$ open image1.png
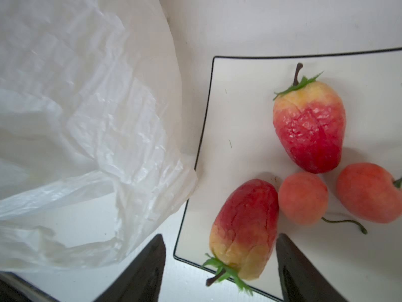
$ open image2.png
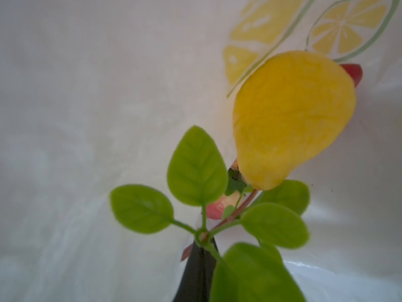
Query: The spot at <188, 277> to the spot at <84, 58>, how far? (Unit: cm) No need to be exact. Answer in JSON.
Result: {"value_cm": 28}
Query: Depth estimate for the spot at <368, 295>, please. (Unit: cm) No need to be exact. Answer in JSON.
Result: {"value_cm": 13}
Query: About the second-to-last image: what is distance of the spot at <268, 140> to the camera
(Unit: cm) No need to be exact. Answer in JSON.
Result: {"value_cm": 17}
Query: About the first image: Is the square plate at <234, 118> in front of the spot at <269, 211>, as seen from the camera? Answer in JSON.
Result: {"value": false}
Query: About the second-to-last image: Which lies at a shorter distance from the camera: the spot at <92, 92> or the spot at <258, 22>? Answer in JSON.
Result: {"value": "spot at <92, 92>"}
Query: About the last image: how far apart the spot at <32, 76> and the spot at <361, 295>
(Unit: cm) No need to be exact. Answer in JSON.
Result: {"value_cm": 40}
